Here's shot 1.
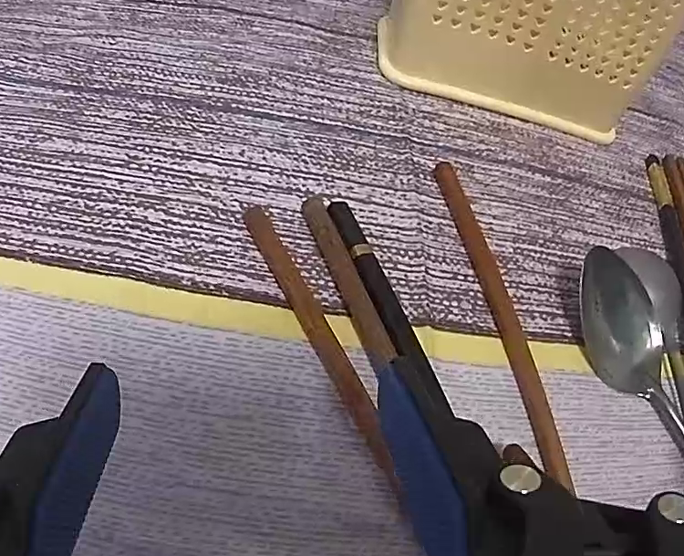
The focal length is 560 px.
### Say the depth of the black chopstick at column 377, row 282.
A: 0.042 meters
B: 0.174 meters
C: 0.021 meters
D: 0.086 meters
B: 0.174 meters

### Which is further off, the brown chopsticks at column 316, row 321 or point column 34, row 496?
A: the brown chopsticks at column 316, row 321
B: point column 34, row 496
A: the brown chopsticks at column 316, row 321

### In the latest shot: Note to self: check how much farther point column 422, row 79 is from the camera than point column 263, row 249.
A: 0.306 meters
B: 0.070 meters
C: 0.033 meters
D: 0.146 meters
B: 0.070 meters

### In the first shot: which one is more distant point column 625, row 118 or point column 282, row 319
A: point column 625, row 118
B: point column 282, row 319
A: point column 625, row 118

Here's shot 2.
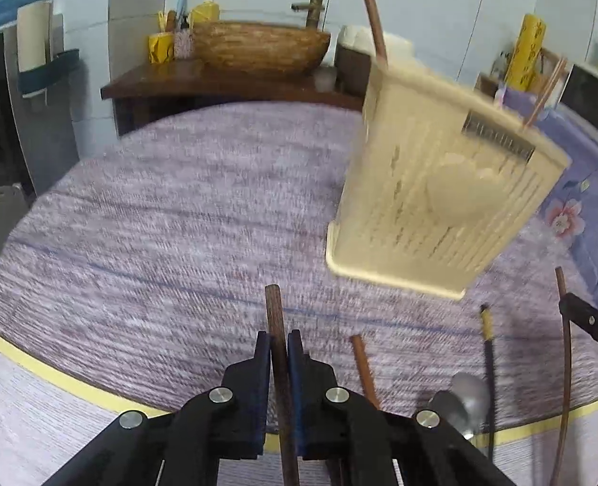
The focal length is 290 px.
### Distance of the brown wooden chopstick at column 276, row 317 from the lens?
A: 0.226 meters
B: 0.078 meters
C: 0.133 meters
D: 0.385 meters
C: 0.133 meters

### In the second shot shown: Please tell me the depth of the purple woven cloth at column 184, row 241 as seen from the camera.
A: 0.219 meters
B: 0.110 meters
A: 0.219 meters

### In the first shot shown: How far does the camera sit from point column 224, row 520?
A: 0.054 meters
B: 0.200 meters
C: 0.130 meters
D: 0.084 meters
C: 0.130 meters

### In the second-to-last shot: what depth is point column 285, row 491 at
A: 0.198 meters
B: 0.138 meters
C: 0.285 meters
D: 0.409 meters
B: 0.138 meters

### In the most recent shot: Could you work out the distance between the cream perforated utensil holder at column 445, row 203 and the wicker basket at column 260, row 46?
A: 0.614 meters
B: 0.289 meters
A: 0.614 meters

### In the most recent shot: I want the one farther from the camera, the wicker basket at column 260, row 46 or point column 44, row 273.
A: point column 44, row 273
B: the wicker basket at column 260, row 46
B: the wicker basket at column 260, row 46

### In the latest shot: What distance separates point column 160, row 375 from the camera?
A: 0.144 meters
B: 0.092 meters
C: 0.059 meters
A: 0.144 meters

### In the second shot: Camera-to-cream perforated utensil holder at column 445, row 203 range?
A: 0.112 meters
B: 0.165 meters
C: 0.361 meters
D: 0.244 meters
B: 0.165 meters

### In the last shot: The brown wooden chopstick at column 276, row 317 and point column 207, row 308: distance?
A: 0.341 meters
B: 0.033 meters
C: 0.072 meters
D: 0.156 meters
C: 0.072 meters

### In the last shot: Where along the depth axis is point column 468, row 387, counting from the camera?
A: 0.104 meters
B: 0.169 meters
B: 0.169 meters

